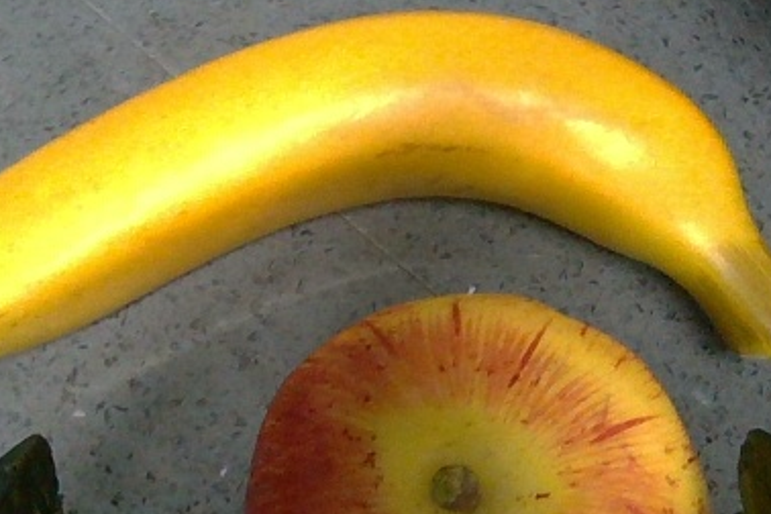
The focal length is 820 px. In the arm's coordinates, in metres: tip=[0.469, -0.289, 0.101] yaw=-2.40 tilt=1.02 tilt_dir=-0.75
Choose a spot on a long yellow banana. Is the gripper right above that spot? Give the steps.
Long yellow banana: pixel (478, 107)
Going straight down, the gripper lands at: (380, 462)
Error right in the picture ≈ 0.021 m
Error up in the picture ≈ 0.076 m
Picture right, in the arm's axes = (cos(yaw), sin(yaw)) = (cos(-2.40), sin(-2.40)) = (-0.737, -0.675)
Picture up, in the arm's axes = (-sin(yaw), cos(yaw)) = (0.675, -0.737)
Move = error right × picture right + error up × picture up = 0.021 × (-0.737, -0.675) + 0.076 × (0.675, -0.737) = (0.036, -0.070) m
New position = tip + move = (0.469, -0.289) + (0.036, -0.070) = (0.505, -0.359) m
Length of the move = √(0.036² + (-0.070)²) = 0.079 m
Lined up (within 0.02 m)? 0.079 ≥ 0.02, so no
